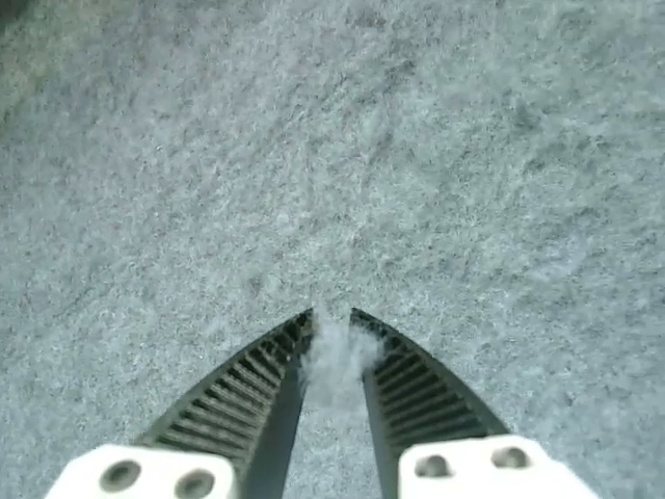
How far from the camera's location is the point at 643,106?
192 mm

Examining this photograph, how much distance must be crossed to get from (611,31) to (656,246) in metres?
0.091

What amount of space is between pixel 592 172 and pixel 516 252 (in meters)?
0.044

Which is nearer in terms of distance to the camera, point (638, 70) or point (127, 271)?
point (638, 70)

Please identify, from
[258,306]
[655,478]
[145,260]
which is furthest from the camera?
[145,260]

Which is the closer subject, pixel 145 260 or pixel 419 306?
pixel 419 306

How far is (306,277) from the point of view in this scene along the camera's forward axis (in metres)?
0.233

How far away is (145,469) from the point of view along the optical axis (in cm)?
7.3

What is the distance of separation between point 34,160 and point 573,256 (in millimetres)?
304

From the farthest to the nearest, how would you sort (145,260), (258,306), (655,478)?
(145,260)
(258,306)
(655,478)

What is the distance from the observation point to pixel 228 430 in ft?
0.285

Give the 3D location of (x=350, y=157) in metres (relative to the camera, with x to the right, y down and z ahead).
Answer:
(0.009, -0.044, 0.228)

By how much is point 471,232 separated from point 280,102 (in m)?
0.116

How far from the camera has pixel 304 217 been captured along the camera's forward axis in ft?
0.768

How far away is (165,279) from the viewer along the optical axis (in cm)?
25.7

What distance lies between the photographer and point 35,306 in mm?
284

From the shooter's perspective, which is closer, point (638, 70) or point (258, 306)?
point (638, 70)

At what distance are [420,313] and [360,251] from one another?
0.040 meters

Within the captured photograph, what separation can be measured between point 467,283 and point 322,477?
115 millimetres

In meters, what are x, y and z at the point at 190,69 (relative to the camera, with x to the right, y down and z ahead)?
(-0.077, -0.098, 0.258)

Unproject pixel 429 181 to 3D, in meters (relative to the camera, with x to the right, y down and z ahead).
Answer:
(0.045, -0.031, 0.216)

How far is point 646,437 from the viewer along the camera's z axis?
18.6 cm

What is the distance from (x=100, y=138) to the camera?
27.5 cm
